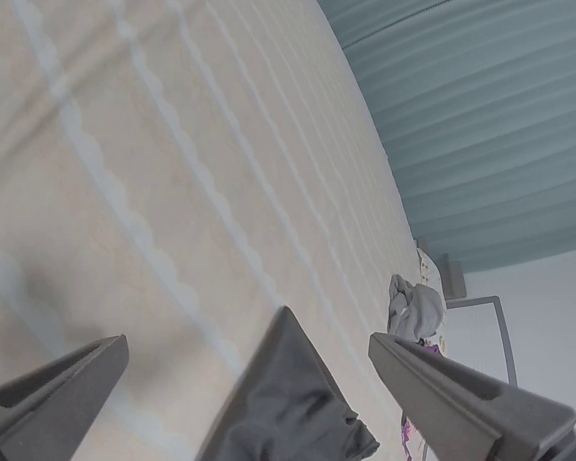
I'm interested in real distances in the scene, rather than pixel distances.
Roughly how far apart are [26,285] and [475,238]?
2100 mm

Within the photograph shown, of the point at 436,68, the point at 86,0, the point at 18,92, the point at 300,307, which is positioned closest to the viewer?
the point at 18,92

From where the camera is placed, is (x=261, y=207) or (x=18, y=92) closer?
(x=18, y=92)

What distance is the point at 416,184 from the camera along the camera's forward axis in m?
1.60

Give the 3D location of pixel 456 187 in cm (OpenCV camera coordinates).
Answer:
(106.2, -25.3, 151.4)

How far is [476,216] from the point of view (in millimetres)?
1563

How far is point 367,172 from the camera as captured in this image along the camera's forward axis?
731mm

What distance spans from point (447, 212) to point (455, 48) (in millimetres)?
985

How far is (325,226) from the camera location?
38.4cm

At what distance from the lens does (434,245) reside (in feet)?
5.87

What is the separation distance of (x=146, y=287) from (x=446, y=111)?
1.68 metres

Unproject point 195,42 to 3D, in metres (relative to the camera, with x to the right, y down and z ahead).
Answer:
(-0.089, -0.190, 0.218)

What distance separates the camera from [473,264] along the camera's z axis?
174.3 cm

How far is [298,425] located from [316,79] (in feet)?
1.99

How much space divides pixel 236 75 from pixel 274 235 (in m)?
0.19

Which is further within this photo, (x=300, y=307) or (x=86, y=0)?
(x=300, y=307)

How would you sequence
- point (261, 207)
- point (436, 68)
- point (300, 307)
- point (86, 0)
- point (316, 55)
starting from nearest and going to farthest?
point (86, 0) → point (261, 207) → point (300, 307) → point (316, 55) → point (436, 68)

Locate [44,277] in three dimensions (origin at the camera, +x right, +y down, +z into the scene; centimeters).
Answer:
(-11.6, 2.5, 9.5)

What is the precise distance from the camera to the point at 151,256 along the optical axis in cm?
15.0

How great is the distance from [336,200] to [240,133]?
0.24 meters

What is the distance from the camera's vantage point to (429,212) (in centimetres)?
167.4

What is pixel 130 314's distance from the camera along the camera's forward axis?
131mm

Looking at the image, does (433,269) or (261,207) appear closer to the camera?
(261,207)
